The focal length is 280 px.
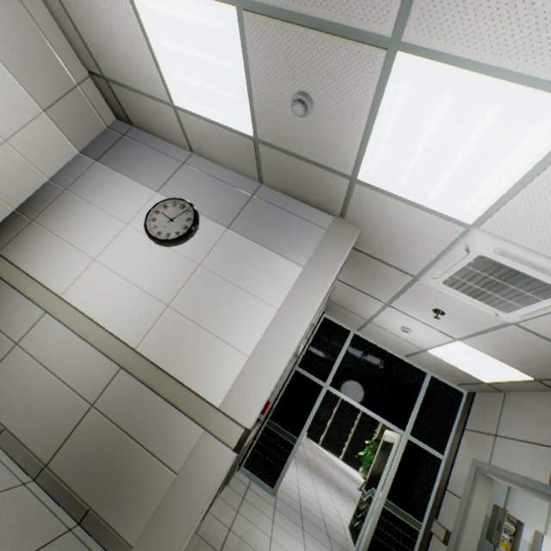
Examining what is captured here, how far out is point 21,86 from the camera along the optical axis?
2.74 meters

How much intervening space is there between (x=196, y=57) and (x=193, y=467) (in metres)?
3.20

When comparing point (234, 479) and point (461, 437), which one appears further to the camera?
point (461, 437)

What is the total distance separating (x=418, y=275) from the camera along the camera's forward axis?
3.00 meters

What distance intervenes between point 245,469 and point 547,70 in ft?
19.4

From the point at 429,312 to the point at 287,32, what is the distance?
3314mm

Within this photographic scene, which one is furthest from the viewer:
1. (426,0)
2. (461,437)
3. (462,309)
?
(461,437)

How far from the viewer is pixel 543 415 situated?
3490 millimetres

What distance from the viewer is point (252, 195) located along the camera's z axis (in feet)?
10.2

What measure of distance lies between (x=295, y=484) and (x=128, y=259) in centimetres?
615

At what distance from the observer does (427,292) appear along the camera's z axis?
3.18 m

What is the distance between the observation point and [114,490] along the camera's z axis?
208 cm

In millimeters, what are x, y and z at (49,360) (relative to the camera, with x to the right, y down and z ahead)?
(-2036, 764, 2482)

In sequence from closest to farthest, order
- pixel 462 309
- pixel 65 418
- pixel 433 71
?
1. pixel 433 71
2. pixel 65 418
3. pixel 462 309

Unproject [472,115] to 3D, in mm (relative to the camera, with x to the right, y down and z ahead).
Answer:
(1093, -888, 1531)

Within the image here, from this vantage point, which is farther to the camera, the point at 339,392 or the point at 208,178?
the point at 339,392

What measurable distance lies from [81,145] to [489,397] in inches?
281

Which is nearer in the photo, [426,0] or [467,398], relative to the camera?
[426,0]

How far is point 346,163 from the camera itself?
7.43 feet

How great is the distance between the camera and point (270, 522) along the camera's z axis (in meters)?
3.78

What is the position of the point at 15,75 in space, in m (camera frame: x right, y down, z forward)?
(-2.51, -1.94, 2.67)

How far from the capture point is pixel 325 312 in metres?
5.84

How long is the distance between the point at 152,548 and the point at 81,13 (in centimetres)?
436
